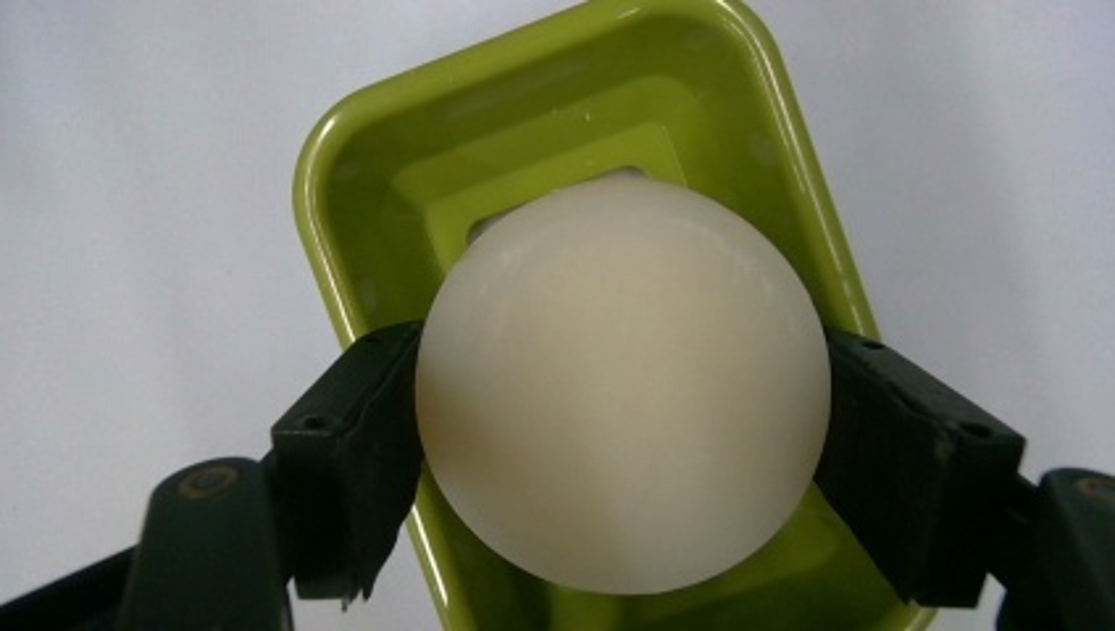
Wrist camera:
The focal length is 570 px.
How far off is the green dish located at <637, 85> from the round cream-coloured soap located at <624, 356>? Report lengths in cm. 7.3 centimetres.
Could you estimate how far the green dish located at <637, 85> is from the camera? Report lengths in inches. 4.7 inches.
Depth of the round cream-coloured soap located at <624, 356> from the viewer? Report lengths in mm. 69 millimetres.
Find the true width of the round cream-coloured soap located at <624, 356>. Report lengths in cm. 5.5 centimetres.
